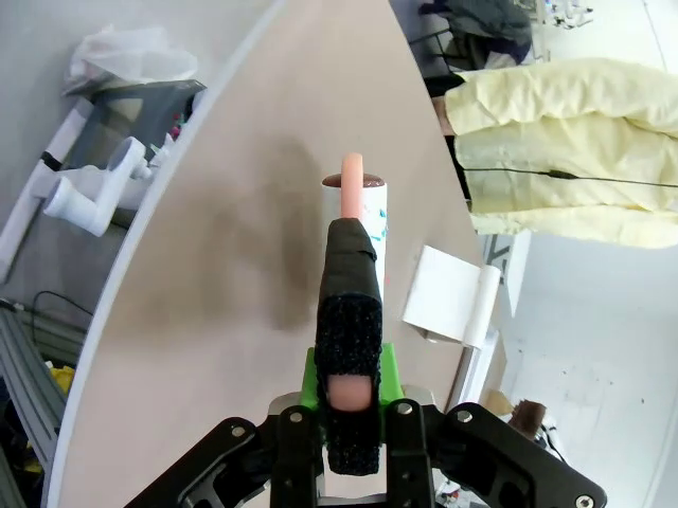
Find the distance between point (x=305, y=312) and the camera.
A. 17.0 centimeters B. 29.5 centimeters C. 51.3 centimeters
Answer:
B.
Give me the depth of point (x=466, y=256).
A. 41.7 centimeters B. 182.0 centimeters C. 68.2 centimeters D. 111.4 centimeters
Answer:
C.
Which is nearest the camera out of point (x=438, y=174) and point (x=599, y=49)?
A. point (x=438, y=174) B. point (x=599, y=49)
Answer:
A.
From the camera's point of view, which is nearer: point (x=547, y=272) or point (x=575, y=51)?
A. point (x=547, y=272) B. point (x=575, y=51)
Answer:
B.
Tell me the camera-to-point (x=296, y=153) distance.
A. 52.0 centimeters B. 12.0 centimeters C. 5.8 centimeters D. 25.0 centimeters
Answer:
D.
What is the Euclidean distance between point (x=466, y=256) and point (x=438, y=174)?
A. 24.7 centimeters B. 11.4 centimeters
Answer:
A.
